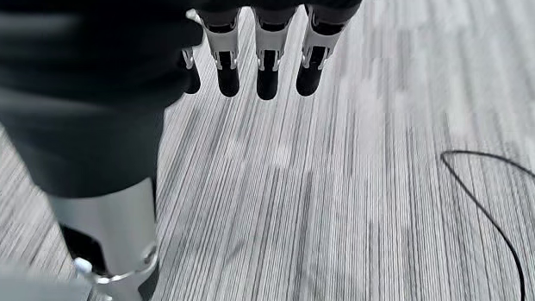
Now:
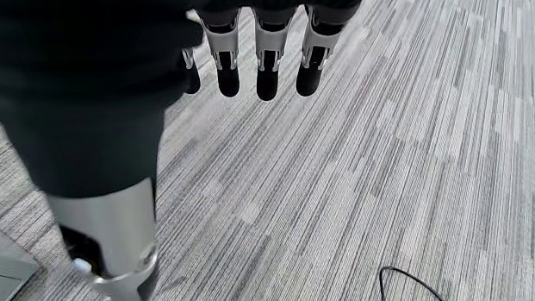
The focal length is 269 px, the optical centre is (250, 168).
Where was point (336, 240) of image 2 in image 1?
[381, 147]
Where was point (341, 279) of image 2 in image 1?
[402, 181]
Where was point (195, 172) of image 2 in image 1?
[210, 139]
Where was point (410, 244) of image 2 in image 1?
[458, 123]
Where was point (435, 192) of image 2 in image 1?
[461, 65]
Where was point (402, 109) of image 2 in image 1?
[392, 1]
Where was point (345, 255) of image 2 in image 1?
[396, 159]
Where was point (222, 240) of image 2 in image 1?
[265, 191]
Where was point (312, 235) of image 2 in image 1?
[354, 153]
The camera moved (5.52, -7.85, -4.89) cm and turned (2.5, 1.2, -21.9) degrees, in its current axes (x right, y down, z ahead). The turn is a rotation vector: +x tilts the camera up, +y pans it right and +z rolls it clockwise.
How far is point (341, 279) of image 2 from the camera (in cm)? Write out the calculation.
Match in image 1: (402, 181)
Lens distortion: small
With the camera's turn undone = (402, 181) rotated by (-2.5, -1.2, 21.9) degrees = (378, 247)
Parallax in x = 378 - 341 = 37 px
Pixels from centre = 378 - 250 = 128 px
Depth = (focal length · move right - pixels from centre · move ahead) / parallax = (269 · 5.52 - 128 · (-4.89)) / 37 = (1484.88 - (-625.92)) / 37 = 2110.8 / 37 = 57.0 cm
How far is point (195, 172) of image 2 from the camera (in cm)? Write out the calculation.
Match in image 1: (210, 139)
Lens distortion: small
With the camera's turn undone = (210, 139) rotated by (-2.5, -1.2, 21.9) degrees = (216, 137)
Parallax in y = 137 - 172 = -35 px
Pixels from centre = 137 - 168 = -31 px
Depth = (focal length · move down - pixels from centre · move ahead) / parallax = (269 · (-7.85) - (-31) · (-4.89)) / (-35) = (-2111.65 - 151.59) / (-35) = -2263.24 / (-35) = 64.7 cm
